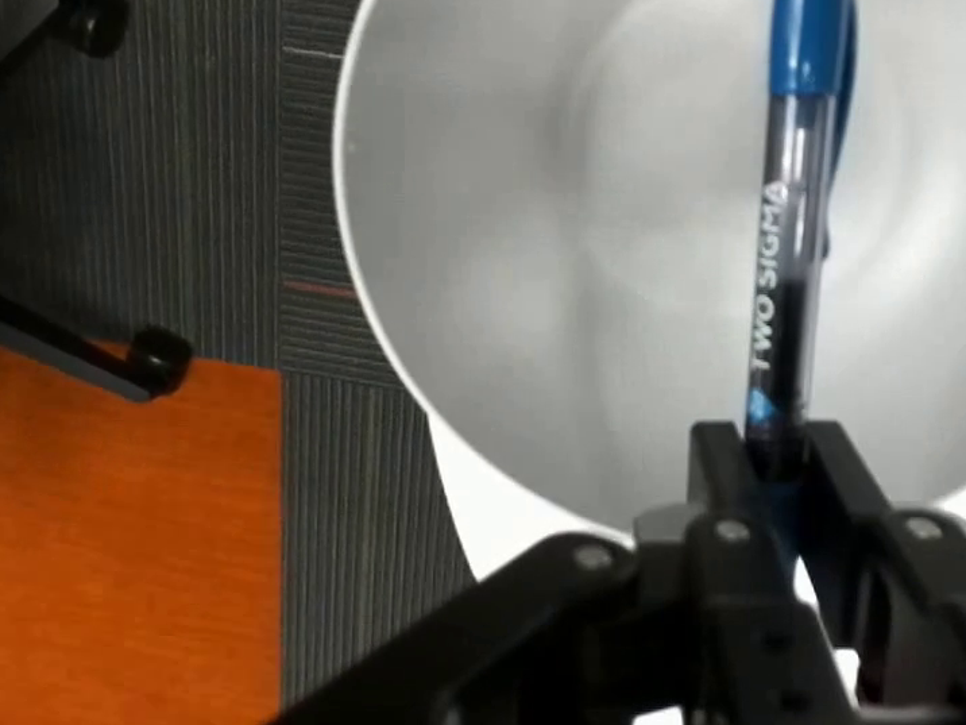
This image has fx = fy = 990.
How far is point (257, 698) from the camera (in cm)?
131.0
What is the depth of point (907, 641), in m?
0.113
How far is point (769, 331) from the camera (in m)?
0.155
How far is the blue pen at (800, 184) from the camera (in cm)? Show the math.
Actual size ≈ 1.0 cm
Opposite edges: (763, 182), (832, 186)
Apparent size = √((832 − 763)² + (186 − 182)²) = 69 px
Depth = focal length × actual size ÷ apparent size = 990 × 1.0 ÷ 69 = 14.3 cm
